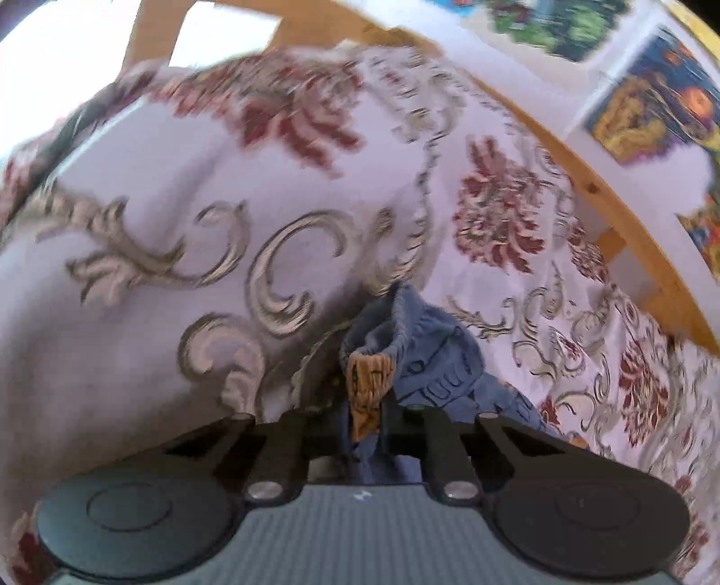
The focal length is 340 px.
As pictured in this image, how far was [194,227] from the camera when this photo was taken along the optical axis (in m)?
0.113

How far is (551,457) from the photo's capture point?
2.48 inches

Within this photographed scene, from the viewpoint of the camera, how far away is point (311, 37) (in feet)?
1.041

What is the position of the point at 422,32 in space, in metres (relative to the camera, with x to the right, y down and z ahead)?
(0.123, -0.591, 0.511)

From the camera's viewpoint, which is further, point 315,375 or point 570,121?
point 570,121

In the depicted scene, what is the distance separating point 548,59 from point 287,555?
773mm

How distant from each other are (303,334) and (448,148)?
0.846 ft

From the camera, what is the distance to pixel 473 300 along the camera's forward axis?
308 mm

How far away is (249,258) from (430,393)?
121 millimetres

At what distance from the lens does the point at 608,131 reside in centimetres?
46.4

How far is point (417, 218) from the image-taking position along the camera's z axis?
24.6 centimetres

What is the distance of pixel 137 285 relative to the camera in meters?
0.092

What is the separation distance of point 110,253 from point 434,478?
11.2 cm

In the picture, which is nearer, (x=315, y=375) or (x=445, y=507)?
(x=445, y=507)

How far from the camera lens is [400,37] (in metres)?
0.429

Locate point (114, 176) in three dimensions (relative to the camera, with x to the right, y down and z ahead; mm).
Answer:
(-88, -48, 86)

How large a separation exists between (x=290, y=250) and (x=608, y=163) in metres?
0.696

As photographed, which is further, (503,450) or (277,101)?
(277,101)

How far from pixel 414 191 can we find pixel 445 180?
0.077 m

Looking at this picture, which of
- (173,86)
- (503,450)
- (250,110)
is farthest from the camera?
(250,110)

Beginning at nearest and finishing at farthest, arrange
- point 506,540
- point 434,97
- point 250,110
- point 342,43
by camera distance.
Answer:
point 506,540 < point 250,110 < point 434,97 < point 342,43

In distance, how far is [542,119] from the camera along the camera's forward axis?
0.518m

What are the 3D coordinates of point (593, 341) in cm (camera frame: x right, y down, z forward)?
(32.1, 4.0, 38.7)
